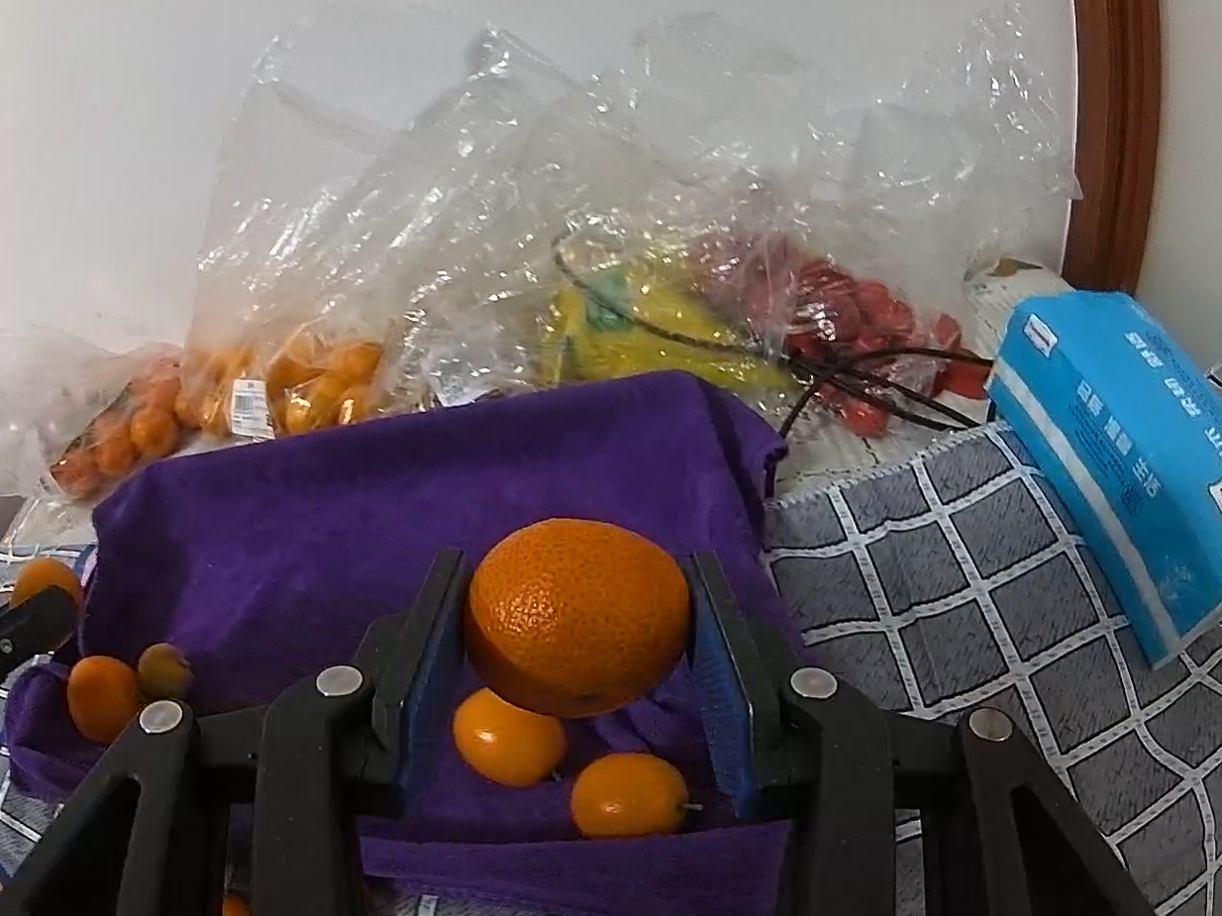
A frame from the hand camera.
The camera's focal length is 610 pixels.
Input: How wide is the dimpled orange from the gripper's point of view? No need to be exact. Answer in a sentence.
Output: Measured across, the dimpled orange comes to 38 millimeters.
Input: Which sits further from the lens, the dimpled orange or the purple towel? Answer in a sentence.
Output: Seen from the camera, of the purple towel and the dimpled orange the further one is the purple towel.
